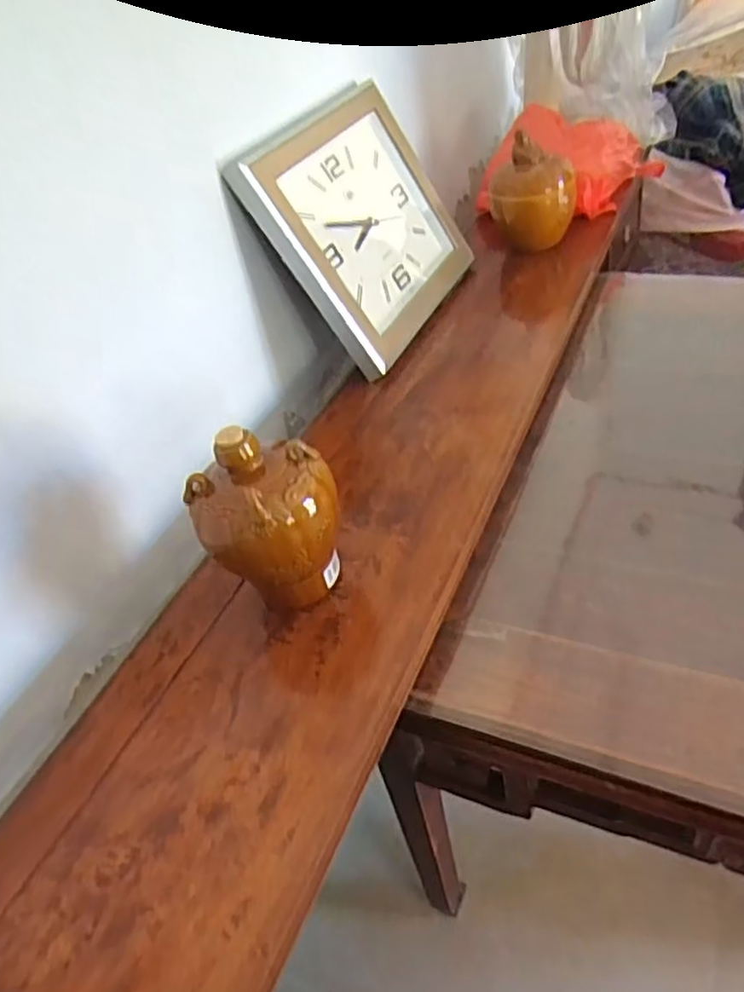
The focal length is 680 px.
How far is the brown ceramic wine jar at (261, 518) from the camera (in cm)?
72.1
